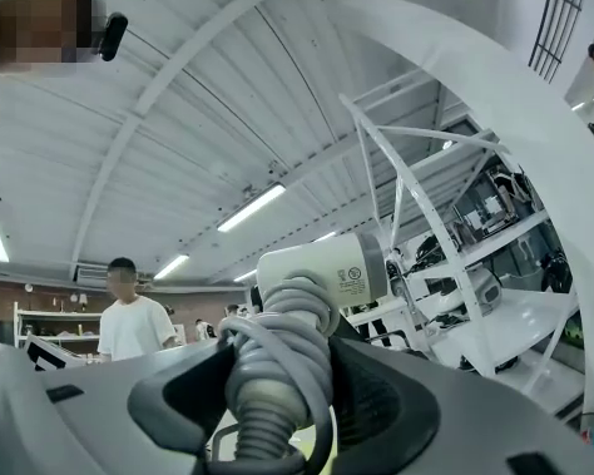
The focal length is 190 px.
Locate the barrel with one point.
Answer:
(320,275)

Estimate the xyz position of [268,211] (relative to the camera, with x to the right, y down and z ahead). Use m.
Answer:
(-0.518, -0.490, 3.472)

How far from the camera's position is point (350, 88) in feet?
5.726

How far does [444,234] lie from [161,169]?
8.322ft

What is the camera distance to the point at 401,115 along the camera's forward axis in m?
0.964

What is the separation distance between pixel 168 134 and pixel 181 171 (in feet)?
1.711

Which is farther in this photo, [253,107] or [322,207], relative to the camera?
[322,207]

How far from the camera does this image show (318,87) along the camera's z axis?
5.421 feet

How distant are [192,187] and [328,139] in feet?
6.272

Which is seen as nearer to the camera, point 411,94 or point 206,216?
point 411,94

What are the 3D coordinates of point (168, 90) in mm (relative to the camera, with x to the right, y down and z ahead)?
(-1040, -1248, 1166)

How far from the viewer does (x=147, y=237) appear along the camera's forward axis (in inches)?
108.49

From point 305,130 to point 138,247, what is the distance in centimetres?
348.7

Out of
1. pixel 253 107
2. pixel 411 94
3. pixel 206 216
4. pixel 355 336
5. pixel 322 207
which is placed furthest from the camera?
pixel 322 207

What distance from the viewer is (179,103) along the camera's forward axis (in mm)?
1312

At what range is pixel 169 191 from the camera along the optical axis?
2.158m

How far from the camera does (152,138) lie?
4.793 ft

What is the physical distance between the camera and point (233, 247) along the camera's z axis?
4326 millimetres
